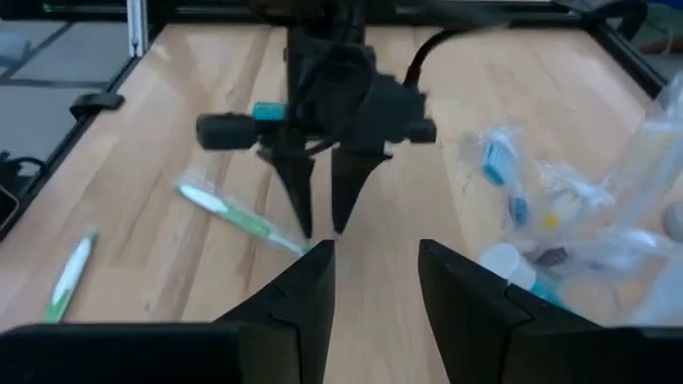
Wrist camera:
Prompt: Which one's further back, the spot at [519, 353] or the spot at [98, 32]?
A: the spot at [98, 32] B: the spot at [519, 353]
Response: A

Prompt: Camera-wise, the spot at [254, 118] or the spot at [463, 322], which is closer?
A: the spot at [463, 322] B: the spot at [254, 118]
Response: A

Prompt: Estimate the camera's range to the spot at [543, 51].
A: 1.058 m B: 0.272 m C: 0.537 m D: 0.138 m
Response: C

Prompt: How far off is the spot at [448, 128] from whoever took this picture?
A: 0.416 m B: 0.226 m
Response: A

Prompt: the depth at the spot at [312, 69]?
A: 0.114 m B: 0.222 m
Response: B

Prompt: Based on this photo, what's the distance between the spot at [519, 353] and the spot at [254, 118]?
A: 0.195 m B: 0.379 m
Response: A

